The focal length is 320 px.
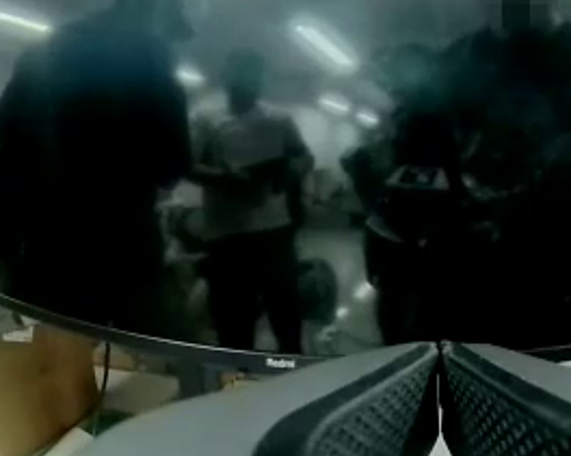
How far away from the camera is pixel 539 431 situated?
0.175 ft

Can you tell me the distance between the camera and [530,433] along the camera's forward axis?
56 mm

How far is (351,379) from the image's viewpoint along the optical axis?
87 mm

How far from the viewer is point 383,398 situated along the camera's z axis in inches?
3.31

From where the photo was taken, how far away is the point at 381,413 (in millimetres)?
84

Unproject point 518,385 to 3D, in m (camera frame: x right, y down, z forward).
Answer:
(0.053, 0.043, 0.064)

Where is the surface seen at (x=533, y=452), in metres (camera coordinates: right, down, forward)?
(0.051, 0.058, 0.056)

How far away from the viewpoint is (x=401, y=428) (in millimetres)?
92

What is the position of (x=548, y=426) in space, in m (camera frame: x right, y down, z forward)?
(0.051, 0.047, 0.051)

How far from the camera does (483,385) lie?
2.99 inches

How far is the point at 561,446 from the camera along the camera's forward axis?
46mm

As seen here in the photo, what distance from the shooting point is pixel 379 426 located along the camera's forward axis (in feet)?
0.28
